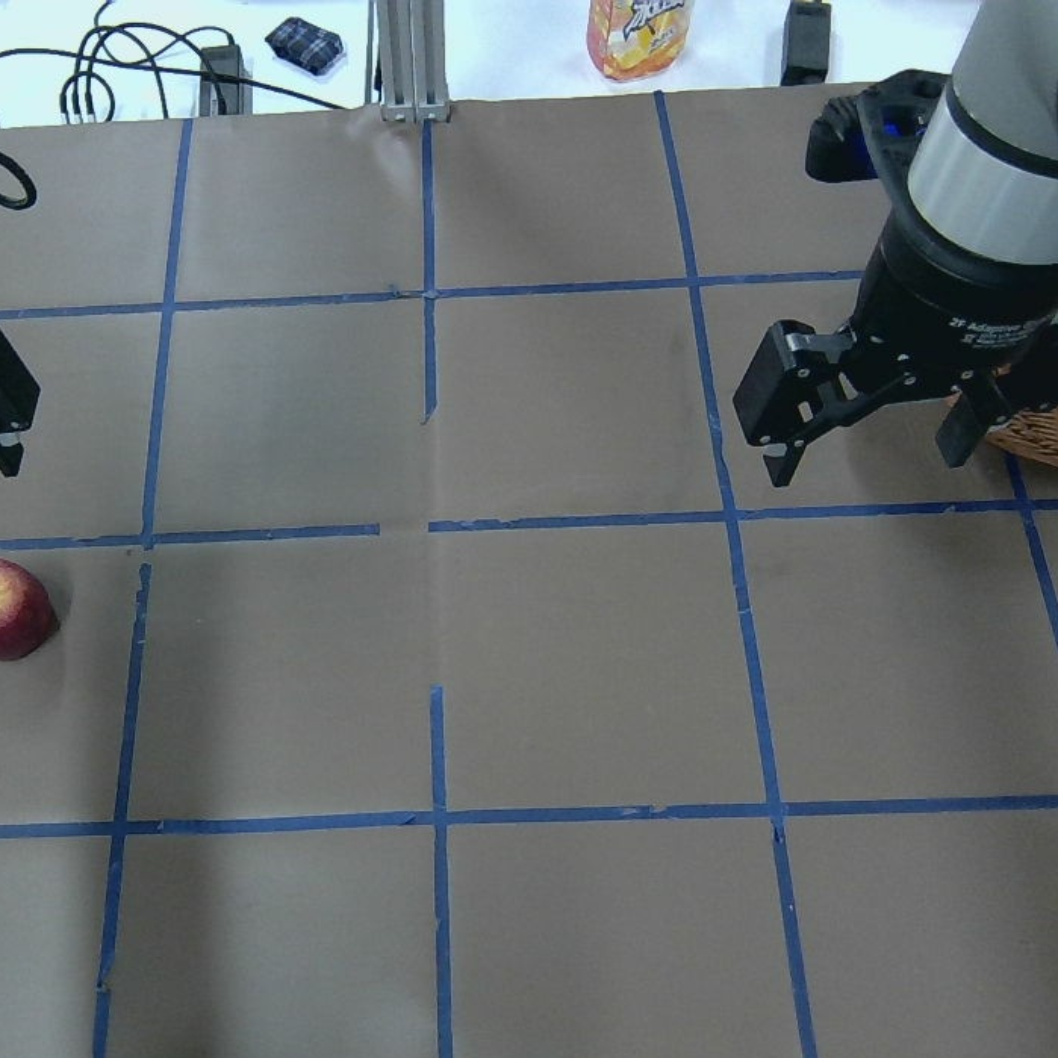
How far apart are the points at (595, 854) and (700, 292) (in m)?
0.51
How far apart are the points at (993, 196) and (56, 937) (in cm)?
73.1
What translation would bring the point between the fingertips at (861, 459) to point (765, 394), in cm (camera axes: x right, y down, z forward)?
-7.5, -2.4, -7.2
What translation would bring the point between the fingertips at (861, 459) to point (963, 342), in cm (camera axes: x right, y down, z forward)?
-1.6, -3.6, -13.1
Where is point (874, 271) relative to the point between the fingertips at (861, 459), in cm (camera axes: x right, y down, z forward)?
-4.3, -6.9, -11.3
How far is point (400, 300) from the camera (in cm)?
98.3
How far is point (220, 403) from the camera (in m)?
0.94
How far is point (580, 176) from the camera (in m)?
1.03
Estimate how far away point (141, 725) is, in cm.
83.0
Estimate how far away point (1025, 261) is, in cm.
38.1
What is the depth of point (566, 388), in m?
0.94
